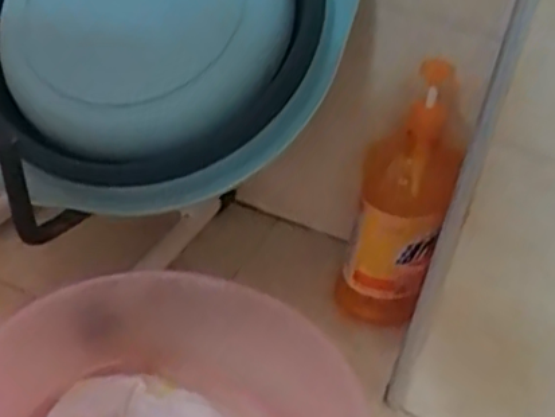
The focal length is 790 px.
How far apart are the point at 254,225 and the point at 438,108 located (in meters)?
0.316

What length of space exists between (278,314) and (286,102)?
0.179m

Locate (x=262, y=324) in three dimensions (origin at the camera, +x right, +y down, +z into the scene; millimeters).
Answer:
(-13, 101, 688)

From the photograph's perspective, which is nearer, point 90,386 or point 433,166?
point 90,386

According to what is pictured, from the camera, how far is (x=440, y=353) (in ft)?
2.318

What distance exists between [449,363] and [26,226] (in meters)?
0.385

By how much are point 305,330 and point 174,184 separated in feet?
0.546

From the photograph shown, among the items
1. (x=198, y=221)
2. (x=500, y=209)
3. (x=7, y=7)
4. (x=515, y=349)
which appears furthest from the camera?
(x=198, y=221)

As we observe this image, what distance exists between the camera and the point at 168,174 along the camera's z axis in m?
0.690

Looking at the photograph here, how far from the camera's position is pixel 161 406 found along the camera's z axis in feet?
2.112

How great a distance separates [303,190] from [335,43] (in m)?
0.249

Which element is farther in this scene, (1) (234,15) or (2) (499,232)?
(1) (234,15)

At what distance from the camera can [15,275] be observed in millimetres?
816

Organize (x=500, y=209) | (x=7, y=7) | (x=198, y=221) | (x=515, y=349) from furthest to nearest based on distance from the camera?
(x=198, y=221)
(x=7, y=7)
(x=515, y=349)
(x=500, y=209)

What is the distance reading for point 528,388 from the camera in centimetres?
68.5

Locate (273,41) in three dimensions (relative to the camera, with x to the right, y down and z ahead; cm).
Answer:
(-0.4, -14.6, 69.0)

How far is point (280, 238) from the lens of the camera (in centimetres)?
95.5

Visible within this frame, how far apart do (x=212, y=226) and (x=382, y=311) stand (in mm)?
270

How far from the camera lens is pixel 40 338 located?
2.280 feet

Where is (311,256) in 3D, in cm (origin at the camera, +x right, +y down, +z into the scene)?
(3.9, 5.5, 91.8)

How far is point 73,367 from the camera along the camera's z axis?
675mm

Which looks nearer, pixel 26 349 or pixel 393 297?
pixel 26 349

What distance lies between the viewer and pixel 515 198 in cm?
60.0
